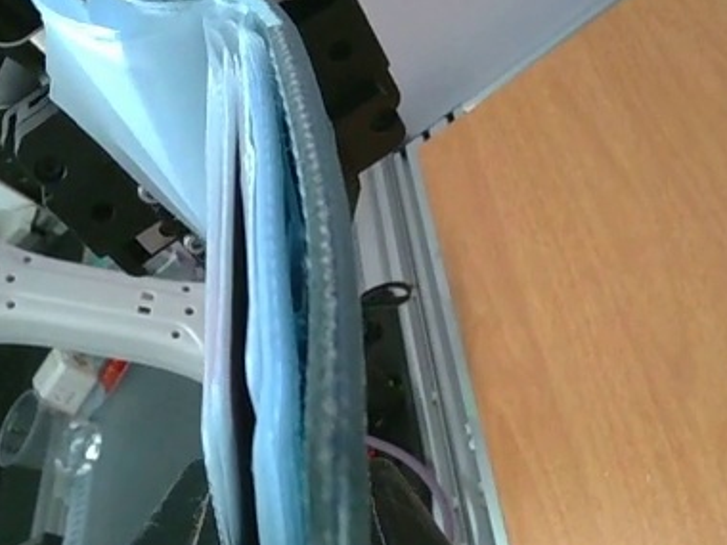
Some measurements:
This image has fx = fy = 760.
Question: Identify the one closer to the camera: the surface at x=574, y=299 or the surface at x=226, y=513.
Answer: It's the surface at x=226, y=513.

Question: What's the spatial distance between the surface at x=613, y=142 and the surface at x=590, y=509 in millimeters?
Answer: 262 millimeters

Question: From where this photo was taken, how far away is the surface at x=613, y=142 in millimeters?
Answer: The surface at x=613, y=142 sits about 567 millimeters away.

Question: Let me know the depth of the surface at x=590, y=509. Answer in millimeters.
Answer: It's 461 millimeters away.

